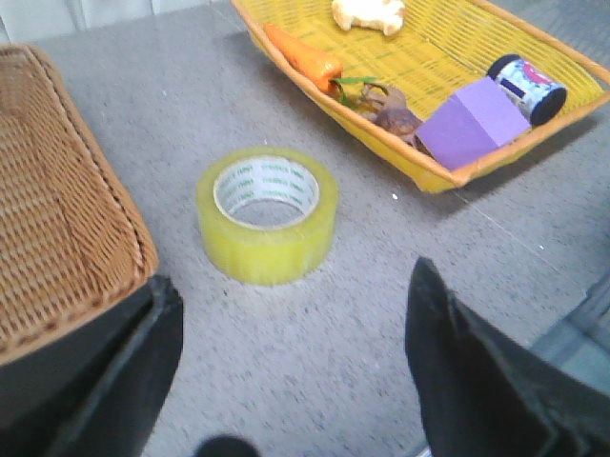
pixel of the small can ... 526,89
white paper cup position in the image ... not in frame
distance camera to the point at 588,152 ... 50 centimetres
